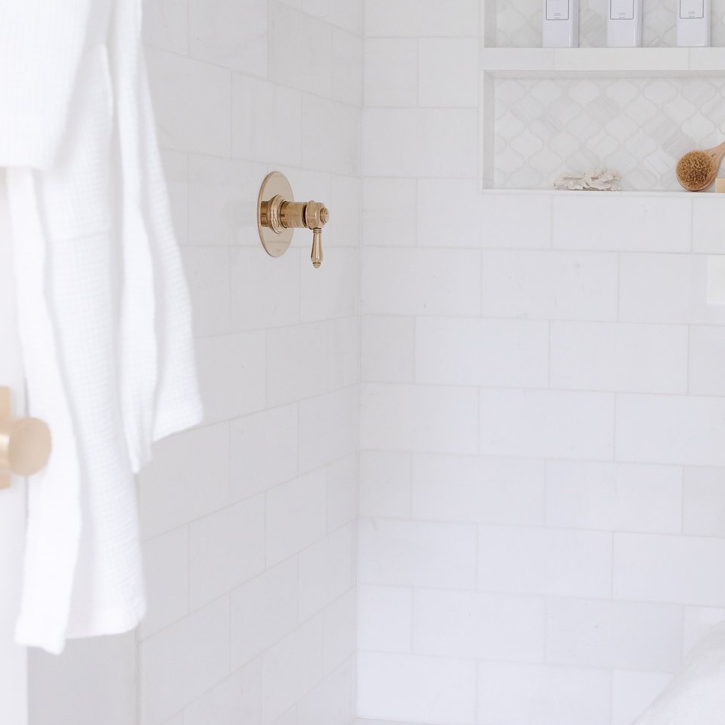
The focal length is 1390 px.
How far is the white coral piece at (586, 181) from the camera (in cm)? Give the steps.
Endpoints: (555, 180), (619, 180)
Actual span ~ 16.7 cm
Span in pixels = 619 - 555 = 64 px
Distance = focal length * actual span / span in pixels = 1390 * 16.7 / 64 = 362.7 cm
